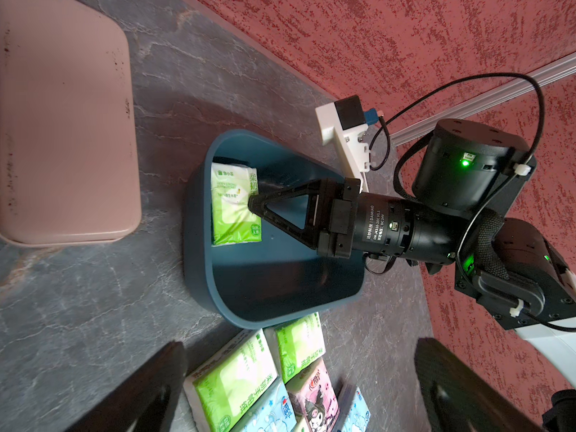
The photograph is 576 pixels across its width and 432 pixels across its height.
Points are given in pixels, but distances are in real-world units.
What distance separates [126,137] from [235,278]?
15.2 cm

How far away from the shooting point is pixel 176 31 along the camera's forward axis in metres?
0.273

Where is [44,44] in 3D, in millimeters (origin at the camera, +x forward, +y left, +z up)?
(165, 157, 104)

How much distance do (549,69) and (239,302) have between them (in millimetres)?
865

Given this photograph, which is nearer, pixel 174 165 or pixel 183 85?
pixel 174 165

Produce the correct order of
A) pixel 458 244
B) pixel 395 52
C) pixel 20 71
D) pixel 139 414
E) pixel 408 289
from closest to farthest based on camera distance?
pixel 139 414 < pixel 20 71 < pixel 458 244 < pixel 395 52 < pixel 408 289

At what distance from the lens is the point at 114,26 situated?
0.652ft

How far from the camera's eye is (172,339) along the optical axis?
0.693 ft

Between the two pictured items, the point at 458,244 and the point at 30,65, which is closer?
the point at 30,65

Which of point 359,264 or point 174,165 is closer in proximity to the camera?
point 174,165

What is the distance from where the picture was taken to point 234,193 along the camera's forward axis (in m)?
0.244

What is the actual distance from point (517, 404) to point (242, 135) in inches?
36.84

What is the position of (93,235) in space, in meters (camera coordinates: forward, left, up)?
(0.167, 0.127, -0.012)

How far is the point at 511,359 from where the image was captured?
624 mm

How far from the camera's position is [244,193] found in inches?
9.96

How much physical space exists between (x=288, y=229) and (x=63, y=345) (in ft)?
0.576

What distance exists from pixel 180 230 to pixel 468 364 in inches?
34.40

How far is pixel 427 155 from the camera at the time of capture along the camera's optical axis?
198 mm

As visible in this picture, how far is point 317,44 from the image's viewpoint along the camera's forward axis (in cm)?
42.5

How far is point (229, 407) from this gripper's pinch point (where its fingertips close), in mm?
157

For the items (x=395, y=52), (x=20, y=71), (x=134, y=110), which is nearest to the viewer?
(x=20, y=71)

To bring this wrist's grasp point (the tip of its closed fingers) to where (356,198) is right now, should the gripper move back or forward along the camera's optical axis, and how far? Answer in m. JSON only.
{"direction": "forward", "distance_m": 0.104}

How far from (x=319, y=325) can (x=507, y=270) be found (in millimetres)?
201

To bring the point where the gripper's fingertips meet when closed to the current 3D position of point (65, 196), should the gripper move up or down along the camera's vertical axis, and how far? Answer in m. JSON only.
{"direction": "up", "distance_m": 0.061}

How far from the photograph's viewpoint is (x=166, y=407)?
0.282ft

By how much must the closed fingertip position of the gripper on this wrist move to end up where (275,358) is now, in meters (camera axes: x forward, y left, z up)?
(0.166, 0.018, -0.093)

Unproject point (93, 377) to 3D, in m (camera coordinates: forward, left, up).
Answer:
(0.173, 0.131, -0.102)
